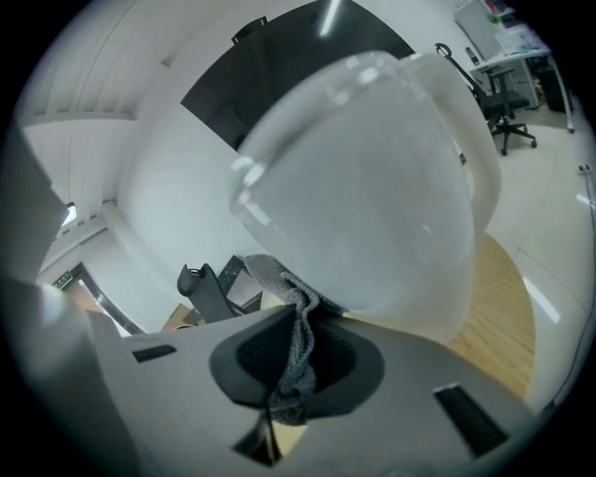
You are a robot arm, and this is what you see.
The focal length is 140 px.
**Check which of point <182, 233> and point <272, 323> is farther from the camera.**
Point <182, 233>

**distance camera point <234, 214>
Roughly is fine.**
1.1 metres

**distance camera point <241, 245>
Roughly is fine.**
1.3 metres

